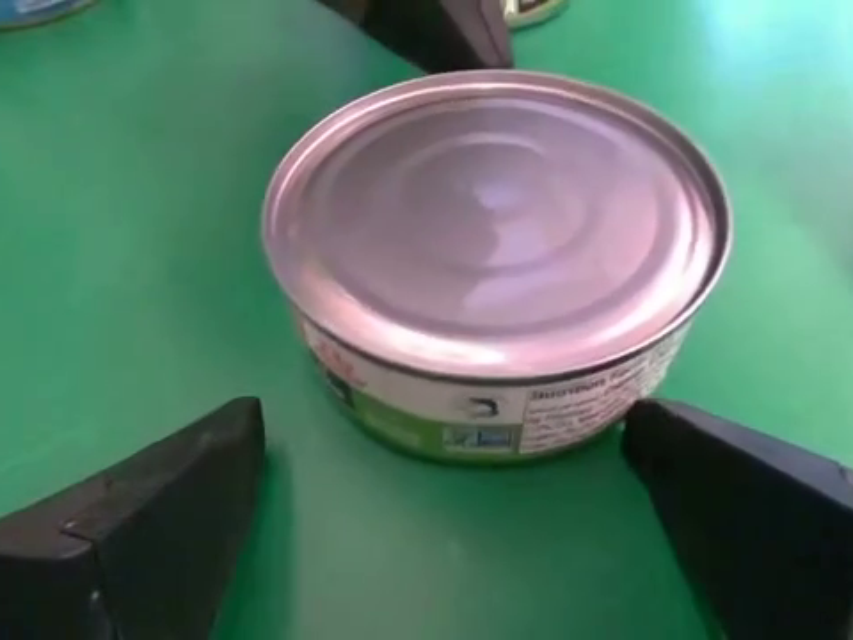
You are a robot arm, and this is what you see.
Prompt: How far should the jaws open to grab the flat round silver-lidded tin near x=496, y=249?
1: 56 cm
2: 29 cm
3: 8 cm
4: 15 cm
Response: 3

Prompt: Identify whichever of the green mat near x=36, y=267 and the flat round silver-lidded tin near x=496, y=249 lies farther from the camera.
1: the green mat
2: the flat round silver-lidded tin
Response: 1

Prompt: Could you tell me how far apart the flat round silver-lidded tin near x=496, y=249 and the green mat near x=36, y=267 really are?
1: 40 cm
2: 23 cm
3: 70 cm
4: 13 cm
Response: 4

